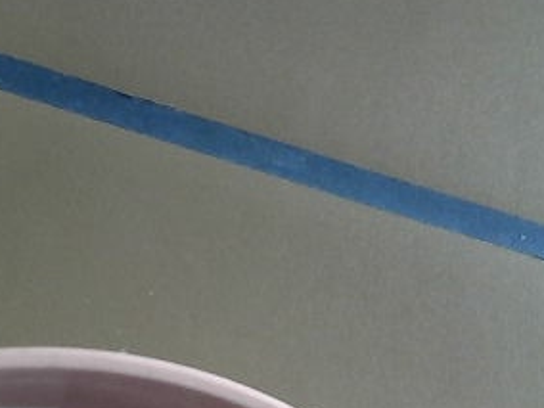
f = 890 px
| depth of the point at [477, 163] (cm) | 27 |
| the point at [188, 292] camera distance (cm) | 25 |
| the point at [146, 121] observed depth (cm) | 25 |
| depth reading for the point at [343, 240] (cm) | 26 |
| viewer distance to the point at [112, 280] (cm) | 25 |
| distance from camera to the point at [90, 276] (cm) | 24 |
